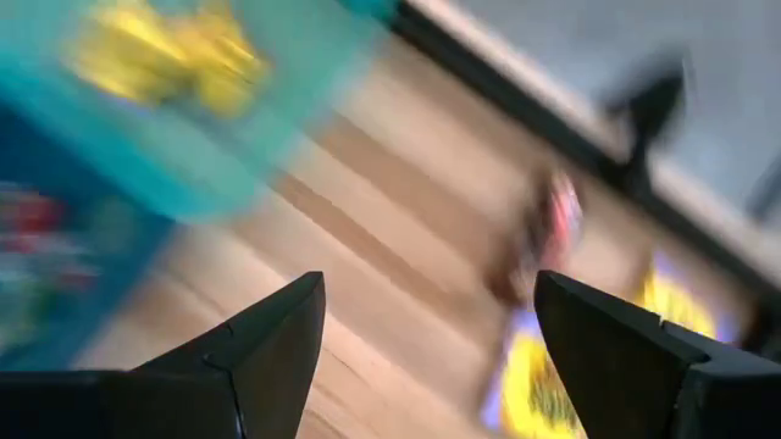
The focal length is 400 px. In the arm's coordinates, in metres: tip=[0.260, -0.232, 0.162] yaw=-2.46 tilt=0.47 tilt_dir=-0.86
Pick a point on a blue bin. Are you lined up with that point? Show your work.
Blue bin: pixel (42, 165)
Where the gripper would land: (417, 272)
Error right in the picture ~ -0.262 m
Error up in the picture ~ 0.074 m
Picture right, in the arm's axes = (cos(yaw), sin(yaw)) = (cos(-2.46), sin(-2.46)) = (-0.777, -0.630)
Picture up, in the arm's axes = (-sin(yaw), cos(yaw)) = (0.630, -0.777)
Move = error right * picture right + error up * picture up = -0.262 * (-0.777, -0.630) + 0.074 * (0.630, -0.777) = (0.250, 0.108) m
Target = tip + move = (0.260, -0.232) + (0.250, 0.108) = (0.510, -0.124) m
Length of the move = sqrt(0.250**2 + 0.108**2) = 0.272 m
Lined up (within 0.02 m)? 0.272 >= 0.02, so no
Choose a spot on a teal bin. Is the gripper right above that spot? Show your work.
Teal bin: pixel (190, 160)
Where the gripper would land: (417, 272)
Error right in the picture ~ -0.160 m
Error up in the picture ~ 0.079 m
Picture right, in the arm's axes = (cos(yaw), sin(yaw)) = (cos(-2.46), sin(-2.46)) = (-0.777, -0.630)
Picture up, in the arm's axes = (-sin(yaw), cos(yaw)) = (0.630, -0.777)
Move = error right * picture right + error up * picture up = -0.160 * (-0.777, -0.630) + 0.079 * (0.630, -0.777) = (0.174, 0.039) m
Target = tip + move = (0.260, -0.232) + (0.174, 0.039) = (0.434, -0.193) m
Length of the move = sqrt(0.174**2 + 0.039**2) = 0.178 m
Lined up (within 0.02 m)? 0.178 >= 0.02, so no
